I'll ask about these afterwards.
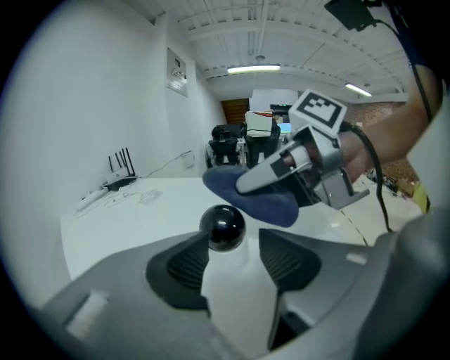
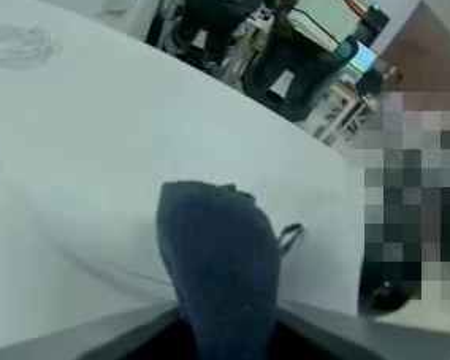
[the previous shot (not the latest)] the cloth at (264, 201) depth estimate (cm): 12.8
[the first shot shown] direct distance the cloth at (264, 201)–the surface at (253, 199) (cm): 1.4
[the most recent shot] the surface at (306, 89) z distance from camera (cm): 137.6
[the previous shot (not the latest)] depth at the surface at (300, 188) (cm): 12.8
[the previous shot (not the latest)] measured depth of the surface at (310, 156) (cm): 10.1
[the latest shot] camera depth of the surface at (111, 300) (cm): 11.8
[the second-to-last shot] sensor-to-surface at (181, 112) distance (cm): 113.0
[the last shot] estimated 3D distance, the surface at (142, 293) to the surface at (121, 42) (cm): 38.8
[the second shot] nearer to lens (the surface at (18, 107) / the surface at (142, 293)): surface at (142, 293)
